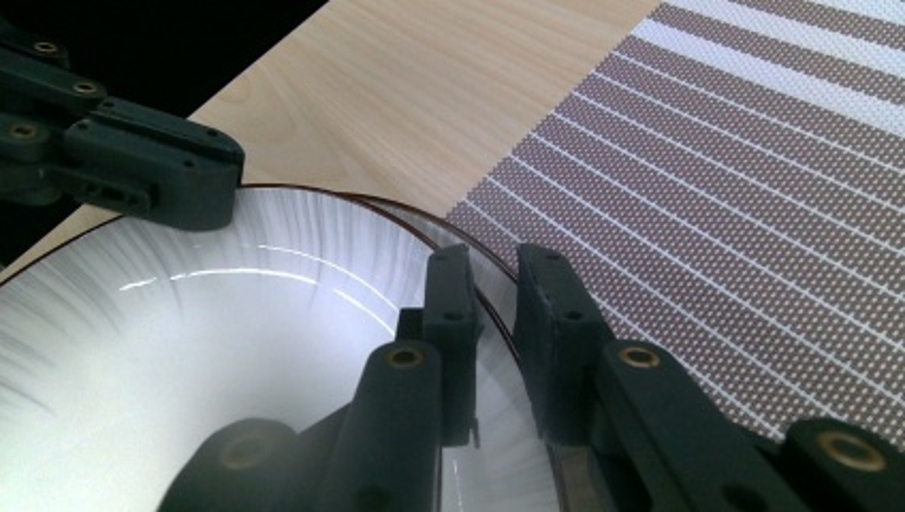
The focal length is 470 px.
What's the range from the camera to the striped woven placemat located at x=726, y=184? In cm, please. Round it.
15

